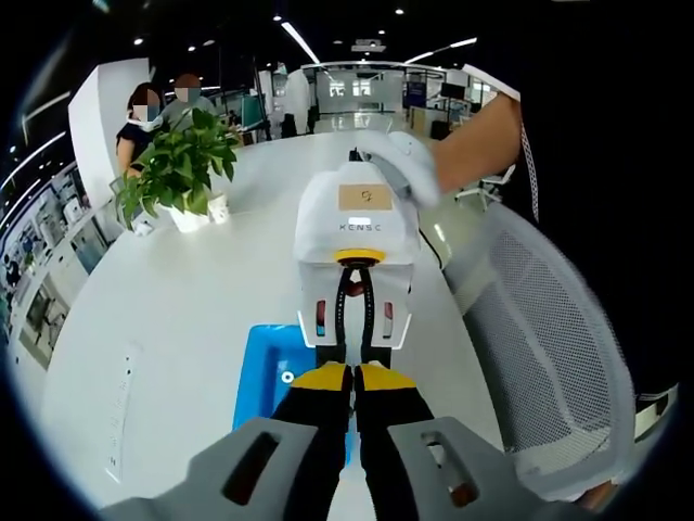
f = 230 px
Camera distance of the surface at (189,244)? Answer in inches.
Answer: 19.8
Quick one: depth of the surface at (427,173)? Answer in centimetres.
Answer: 10.6
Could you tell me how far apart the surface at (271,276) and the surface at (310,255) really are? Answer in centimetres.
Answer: 30.9
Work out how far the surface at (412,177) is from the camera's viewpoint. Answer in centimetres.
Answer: 10.7
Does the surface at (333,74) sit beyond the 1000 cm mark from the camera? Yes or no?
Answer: no
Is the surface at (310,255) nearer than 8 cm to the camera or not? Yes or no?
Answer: no
